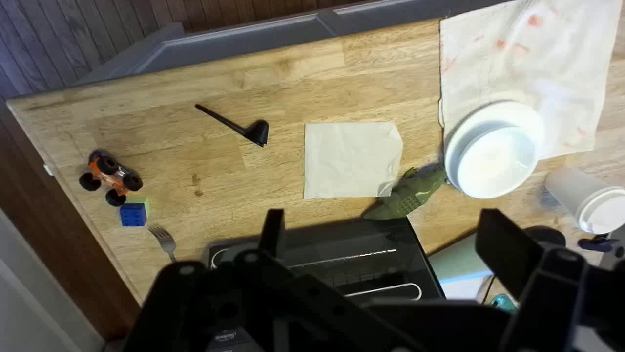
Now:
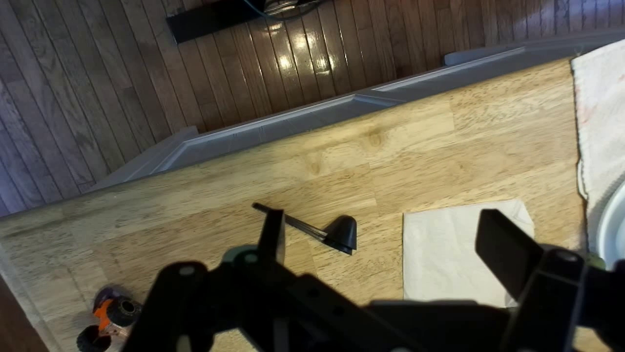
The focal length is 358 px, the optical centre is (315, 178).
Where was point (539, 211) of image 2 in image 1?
[407, 132]
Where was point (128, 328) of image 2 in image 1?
[111, 177]
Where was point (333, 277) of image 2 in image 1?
[253, 162]
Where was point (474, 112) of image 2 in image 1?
[360, 54]
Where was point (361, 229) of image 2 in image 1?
[274, 130]
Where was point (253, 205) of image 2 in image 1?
[195, 105]
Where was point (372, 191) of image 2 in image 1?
[282, 104]
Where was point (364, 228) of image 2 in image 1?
[275, 130]
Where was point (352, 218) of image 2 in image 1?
[267, 122]
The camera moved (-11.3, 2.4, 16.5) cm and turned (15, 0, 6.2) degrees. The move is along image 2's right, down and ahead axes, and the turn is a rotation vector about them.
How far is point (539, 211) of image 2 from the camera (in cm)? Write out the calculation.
Same point in image 1: (407, 132)
Lens distortion: small
Without the rotation = (407, 132) rotated by (-15, 0, -6.2) degrees = (406, 216)
Disparity in x = 406 - 539 = -133 px
Pixels from centre = 406 - 315 = 91 px
Depth = (focal length × move right - pixels from centre × move ahead) / disparity = (358 × (-11.3) - 91 × 16.5) / (-133) = (-4045.4 - 1501.5) / (-133) = -5546.9 / (-133) = 41.7 cm
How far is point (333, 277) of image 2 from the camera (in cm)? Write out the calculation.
Same point in image 1: (253, 162)
Lens distortion: small
Without the rotation = (253, 162) rotated by (-15, 0, -6.2) degrees = (255, 264)
Disparity in x = 255 - 333 = -78 px
Pixels from centre = 255 - 315 = -60 px
Depth = (focal length × move right - pixels from centre × move ahead) / disparity = (358 × (-11.3) - (-60) × 16.5) / (-78) = (-4045.4 - (-990)) / (-78) = -3055.4 / (-78) = 39.2 cm
